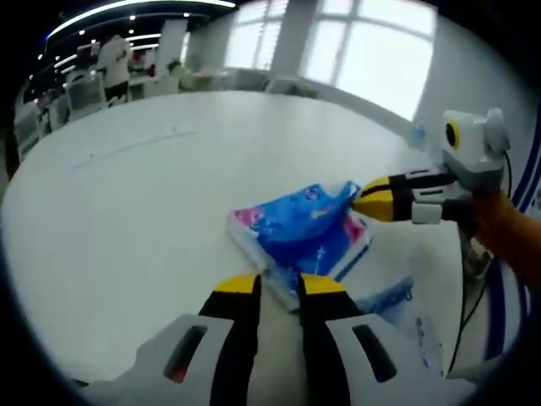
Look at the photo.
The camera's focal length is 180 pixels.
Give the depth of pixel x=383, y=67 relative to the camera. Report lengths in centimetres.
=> It's roughly 141.3 centimetres from the lens.
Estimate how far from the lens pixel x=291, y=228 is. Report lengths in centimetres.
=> 15.1 centimetres.
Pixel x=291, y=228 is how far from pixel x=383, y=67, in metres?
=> Roughly 2.369 metres in a straight line.
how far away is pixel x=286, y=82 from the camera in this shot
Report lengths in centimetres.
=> It's 114.4 centimetres away.
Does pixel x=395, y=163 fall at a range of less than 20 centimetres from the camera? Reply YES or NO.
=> NO.
